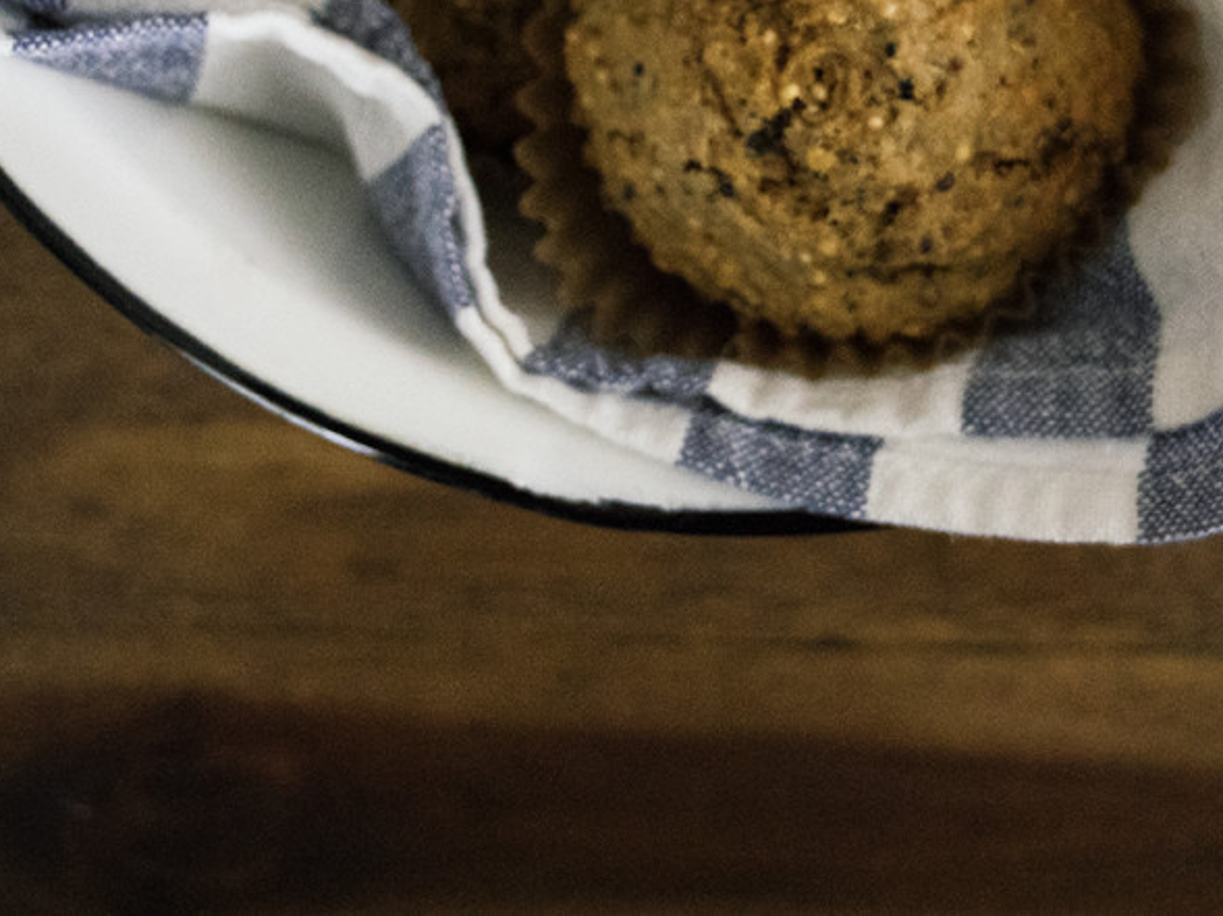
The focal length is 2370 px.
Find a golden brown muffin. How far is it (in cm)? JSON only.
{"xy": [864, 102], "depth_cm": 25.1}
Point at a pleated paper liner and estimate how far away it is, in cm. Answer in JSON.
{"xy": [709, 322], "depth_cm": 27.6}
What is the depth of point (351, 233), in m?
0.269
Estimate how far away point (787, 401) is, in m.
0.261
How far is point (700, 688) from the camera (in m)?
0.314
